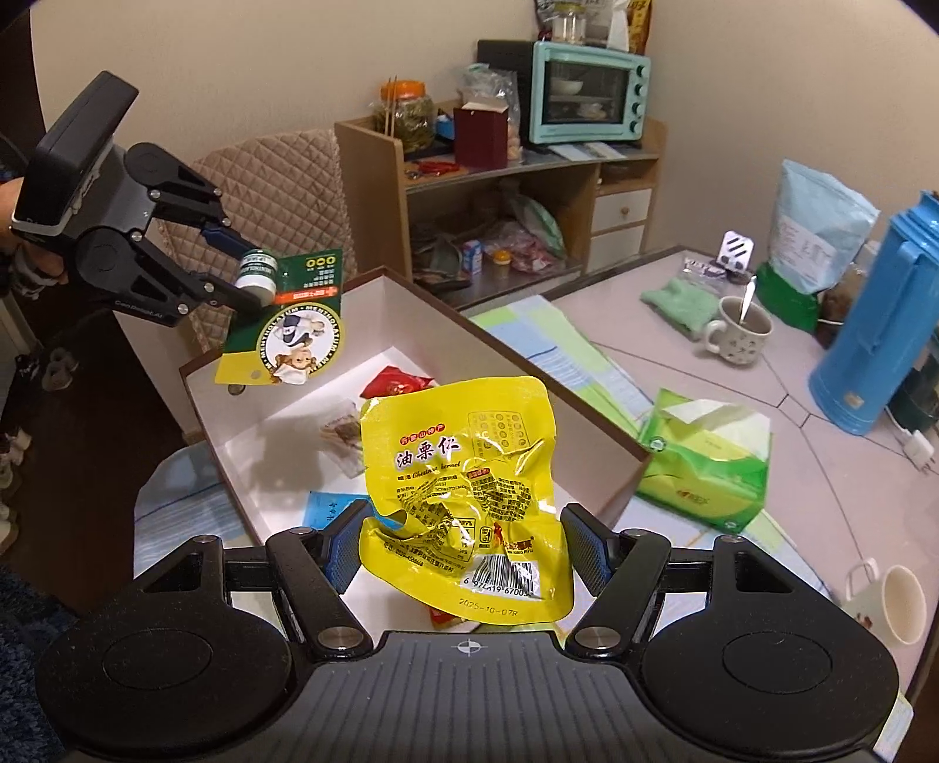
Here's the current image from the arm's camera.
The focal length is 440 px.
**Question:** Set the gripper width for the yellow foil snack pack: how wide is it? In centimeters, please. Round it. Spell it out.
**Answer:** six centimetres

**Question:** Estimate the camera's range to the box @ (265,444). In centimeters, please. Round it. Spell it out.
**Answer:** forty-four centimetres

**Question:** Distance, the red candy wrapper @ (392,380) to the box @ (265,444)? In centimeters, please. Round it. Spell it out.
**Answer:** sixteen centimetres

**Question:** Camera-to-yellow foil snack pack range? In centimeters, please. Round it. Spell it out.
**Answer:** fifteen centimetres

